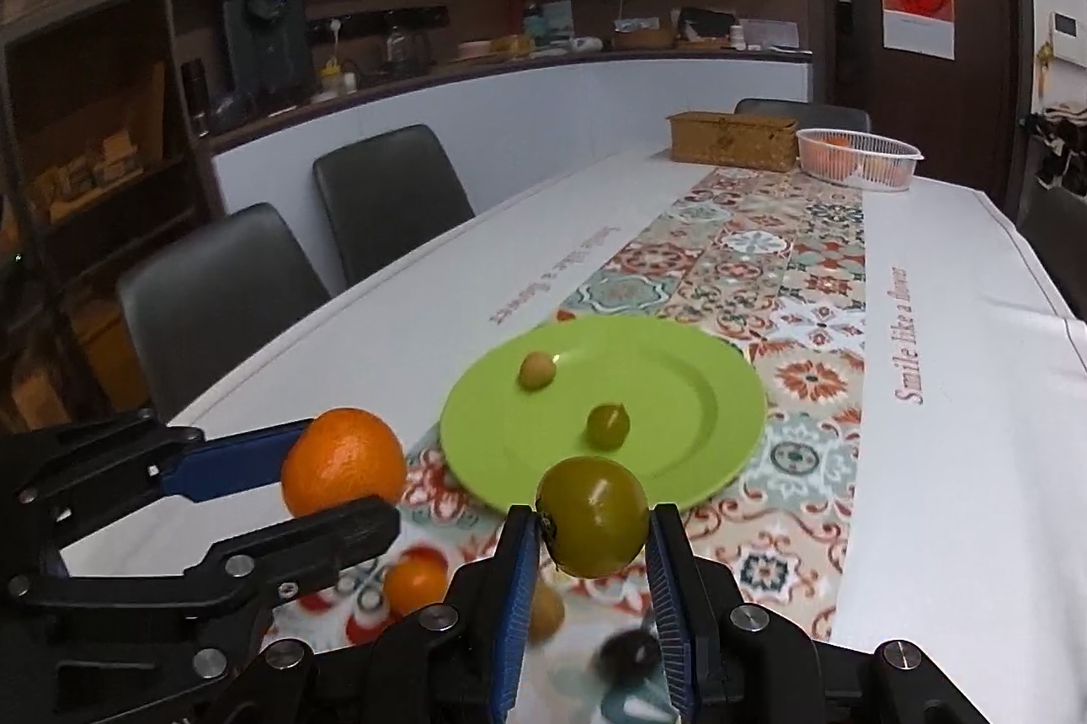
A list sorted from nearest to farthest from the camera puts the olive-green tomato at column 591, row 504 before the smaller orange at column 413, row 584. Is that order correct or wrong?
correct

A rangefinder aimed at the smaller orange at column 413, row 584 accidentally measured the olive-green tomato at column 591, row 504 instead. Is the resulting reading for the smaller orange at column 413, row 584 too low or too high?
too low

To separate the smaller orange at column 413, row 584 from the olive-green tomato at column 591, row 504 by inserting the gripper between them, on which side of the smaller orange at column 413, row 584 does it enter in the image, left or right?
right

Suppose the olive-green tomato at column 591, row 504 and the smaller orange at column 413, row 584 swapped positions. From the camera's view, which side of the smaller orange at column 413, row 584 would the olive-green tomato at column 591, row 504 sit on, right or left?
left

